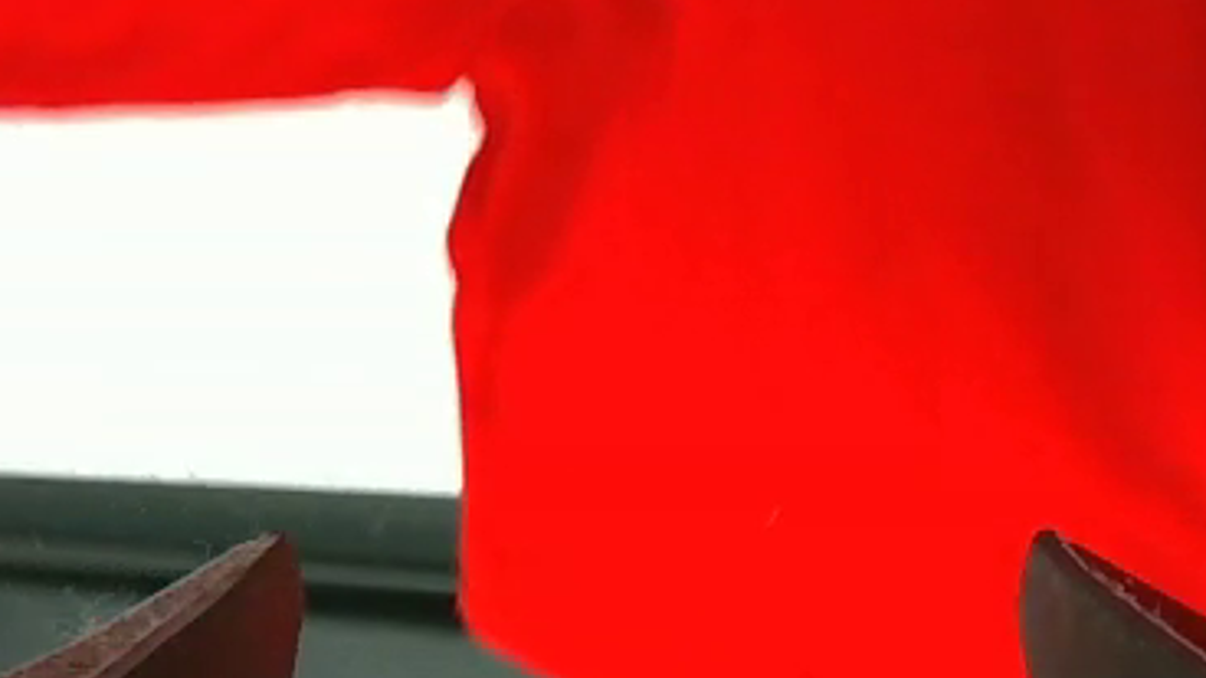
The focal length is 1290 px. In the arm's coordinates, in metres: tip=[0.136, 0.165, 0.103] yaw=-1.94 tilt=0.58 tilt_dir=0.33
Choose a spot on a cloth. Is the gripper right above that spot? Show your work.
Cloth: pixel (1047, 44)
Spot straight below the gripper: (864, 302)
Error right in the picture ≈ 0.027 m
Error up in the picture ≈ 0.047 m
Picture right, in the arm's axes = (cos(yaw), sin(yaw)) = (cos(-1.94), sin(-1.94)) = (-0.361, -0.933)
Picture up, in the arm's axes = (-sin(yaw), cos(yaw)) = (0.933, -0.361)
Move = error right * picture right + error up * picture up = 0.027 * (-0.361, -0.933) + 0.047 * (0.933, -0.361) = (0.034, -0.042) m
Target = tip + move = (0.136, 0.165) + (0.034, -0.042) = (0.170, 0.123) m
Length of the move = sqrt(0.034^2 + (-0.042)^2) = 0.054 m
Lined up (within 0.02 m)? 0.054 >= 0.02, so no
